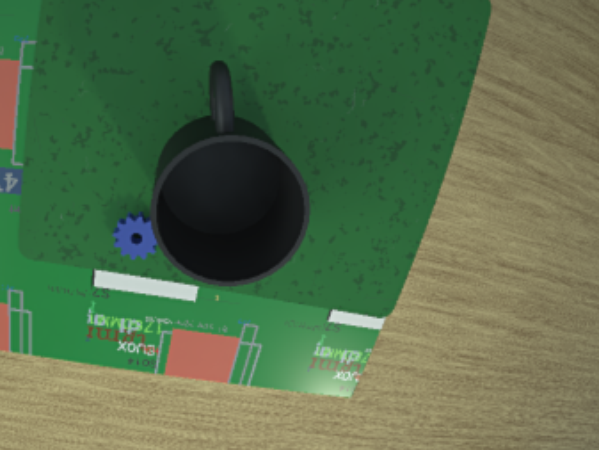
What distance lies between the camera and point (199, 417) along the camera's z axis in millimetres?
1508

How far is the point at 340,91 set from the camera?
329 millimetres

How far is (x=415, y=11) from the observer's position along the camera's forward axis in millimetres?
320

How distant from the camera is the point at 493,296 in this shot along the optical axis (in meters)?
1.573

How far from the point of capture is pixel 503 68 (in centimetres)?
130.9

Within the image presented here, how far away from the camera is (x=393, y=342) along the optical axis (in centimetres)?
155.3

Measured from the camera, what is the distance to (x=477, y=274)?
152.8 centimetres

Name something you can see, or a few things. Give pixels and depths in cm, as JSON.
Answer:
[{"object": "gear", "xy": [132, 242], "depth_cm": 32.3}, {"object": "mug", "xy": [226, 196], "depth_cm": 33.3}]

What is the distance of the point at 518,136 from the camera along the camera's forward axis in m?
1.389
